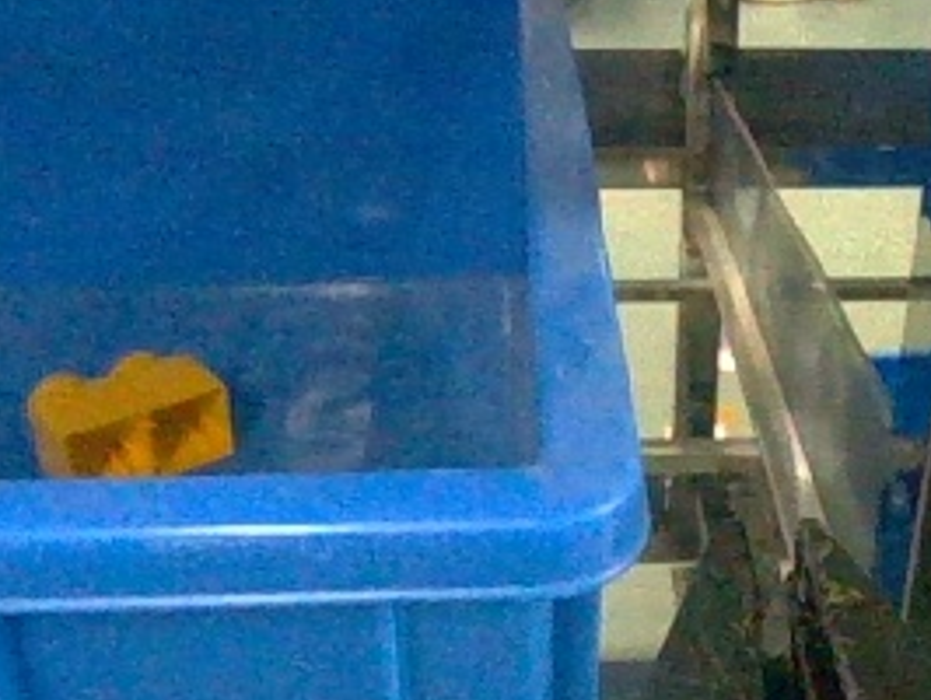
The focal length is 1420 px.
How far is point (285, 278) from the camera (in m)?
0.703
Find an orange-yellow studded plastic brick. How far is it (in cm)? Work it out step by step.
Pixel: (131, 414)
Opposite edges: (29, 414), (236, 414)
Size in the image = 236 - 29 = 207 px
True size ≈ 7.4 cm
Depth = focal length · true size / size in the image = 1420 · 7.4 / 207 = 50.8 cm
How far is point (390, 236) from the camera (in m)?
0.703
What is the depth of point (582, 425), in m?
0.249
